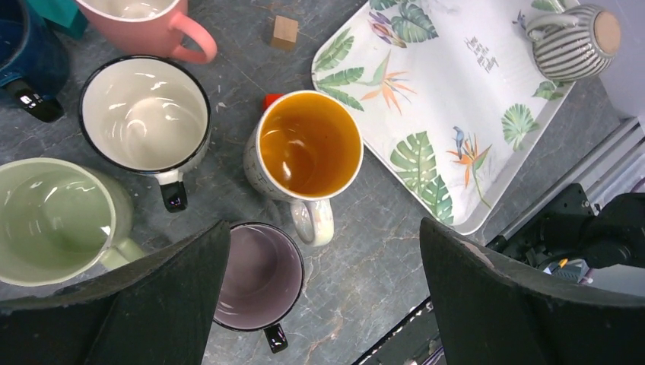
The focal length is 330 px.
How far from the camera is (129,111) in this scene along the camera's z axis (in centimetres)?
26.7

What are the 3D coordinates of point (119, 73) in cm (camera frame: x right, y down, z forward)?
(-15.4, -8.1, 24.1)

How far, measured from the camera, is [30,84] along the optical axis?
0.250 m

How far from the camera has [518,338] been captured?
0.235 ft

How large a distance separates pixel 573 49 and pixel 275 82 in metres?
0.411

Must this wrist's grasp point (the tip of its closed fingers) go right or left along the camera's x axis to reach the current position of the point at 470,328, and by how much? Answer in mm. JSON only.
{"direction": "right", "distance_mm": 44}

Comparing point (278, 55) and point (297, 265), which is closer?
point (297, 265)

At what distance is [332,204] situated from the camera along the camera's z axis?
0.387 metres

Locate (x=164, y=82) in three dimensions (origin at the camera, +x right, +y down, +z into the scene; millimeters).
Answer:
(-132, -82, 264)

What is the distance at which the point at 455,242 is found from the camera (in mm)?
109

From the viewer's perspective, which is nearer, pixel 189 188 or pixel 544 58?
pixel 189 188

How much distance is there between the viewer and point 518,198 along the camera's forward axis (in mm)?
485

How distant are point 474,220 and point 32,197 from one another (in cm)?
47.4

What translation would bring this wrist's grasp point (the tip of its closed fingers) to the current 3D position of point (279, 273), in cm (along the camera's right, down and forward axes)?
(-4.7, 7.3, 18.5)

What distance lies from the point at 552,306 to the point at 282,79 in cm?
35.6

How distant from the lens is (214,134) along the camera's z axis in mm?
347

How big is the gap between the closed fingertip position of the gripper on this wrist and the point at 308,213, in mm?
140

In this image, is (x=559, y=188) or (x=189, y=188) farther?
(x=559, y=188)

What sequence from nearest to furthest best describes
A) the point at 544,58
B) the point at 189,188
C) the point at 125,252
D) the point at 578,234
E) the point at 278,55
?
the point at 125,252 → the point at 189,188 → the point at 278,55 → the point at 578,234 → the point at 544,58

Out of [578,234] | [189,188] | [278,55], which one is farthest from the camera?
[578,234]

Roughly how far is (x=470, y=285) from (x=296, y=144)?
288mm

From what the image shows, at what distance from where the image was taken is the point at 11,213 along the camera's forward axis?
239mm

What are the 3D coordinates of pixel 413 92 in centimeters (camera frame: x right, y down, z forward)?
(11.1, -11.8, 42.4)

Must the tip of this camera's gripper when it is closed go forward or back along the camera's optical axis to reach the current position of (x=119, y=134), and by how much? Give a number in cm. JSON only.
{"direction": "forward", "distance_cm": 10.6}

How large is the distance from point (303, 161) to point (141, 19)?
7.60 inches

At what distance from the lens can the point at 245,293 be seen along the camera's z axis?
339 mm

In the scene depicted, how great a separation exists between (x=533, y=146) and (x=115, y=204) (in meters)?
0.512
